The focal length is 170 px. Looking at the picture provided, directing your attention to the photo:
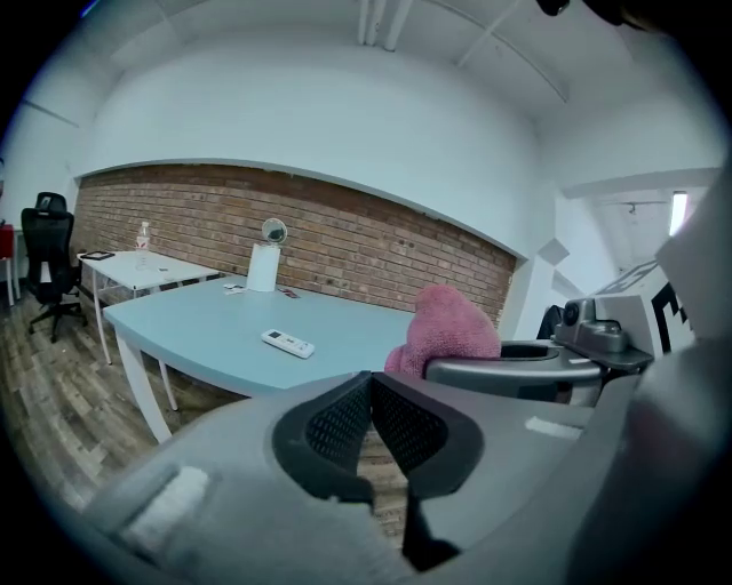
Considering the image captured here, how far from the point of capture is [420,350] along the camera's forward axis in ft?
0.359

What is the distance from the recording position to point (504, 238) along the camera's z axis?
3.478 feet

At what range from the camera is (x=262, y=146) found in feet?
2.322

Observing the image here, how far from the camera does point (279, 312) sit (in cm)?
56.8

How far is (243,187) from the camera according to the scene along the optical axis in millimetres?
835

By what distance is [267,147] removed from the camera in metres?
0.714

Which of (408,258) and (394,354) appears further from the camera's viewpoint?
(408,258)

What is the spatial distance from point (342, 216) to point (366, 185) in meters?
0.228

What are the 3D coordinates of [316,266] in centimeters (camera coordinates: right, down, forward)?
(-30.8, -12.3, 98.9)

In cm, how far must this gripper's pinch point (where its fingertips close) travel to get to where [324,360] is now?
30.3

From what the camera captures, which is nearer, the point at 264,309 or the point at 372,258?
the point at 264,309

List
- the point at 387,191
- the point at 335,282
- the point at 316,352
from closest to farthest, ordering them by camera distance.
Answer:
the point at 316,352 < the point at 387,191 < the point at 335,282

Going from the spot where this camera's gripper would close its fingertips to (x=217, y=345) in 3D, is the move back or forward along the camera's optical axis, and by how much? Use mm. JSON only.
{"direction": "forward", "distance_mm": 180}

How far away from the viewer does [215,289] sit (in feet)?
1.879

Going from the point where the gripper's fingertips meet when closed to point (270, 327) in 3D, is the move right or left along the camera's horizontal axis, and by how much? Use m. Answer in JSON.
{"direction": "left", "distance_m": 0.287}

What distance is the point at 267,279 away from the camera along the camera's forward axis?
0.735 meters

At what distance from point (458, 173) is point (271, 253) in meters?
1.196

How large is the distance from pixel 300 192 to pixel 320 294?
62.2 cm

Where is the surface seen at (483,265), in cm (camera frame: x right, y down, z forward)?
(89.7, -17.3, 120.5)

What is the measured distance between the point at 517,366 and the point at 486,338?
0.100ft

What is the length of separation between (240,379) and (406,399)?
0.314 metres

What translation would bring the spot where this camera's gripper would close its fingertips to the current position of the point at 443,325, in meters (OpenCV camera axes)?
(0.043, -0.028, 0.001)

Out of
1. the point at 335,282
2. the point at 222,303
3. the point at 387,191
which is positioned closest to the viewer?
the point at 222,303

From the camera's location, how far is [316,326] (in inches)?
21.60

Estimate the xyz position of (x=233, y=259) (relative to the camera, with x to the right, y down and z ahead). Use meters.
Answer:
(-0.819, -0.169, 0.890)

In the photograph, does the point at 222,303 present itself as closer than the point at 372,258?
Yes

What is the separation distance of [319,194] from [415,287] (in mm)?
837
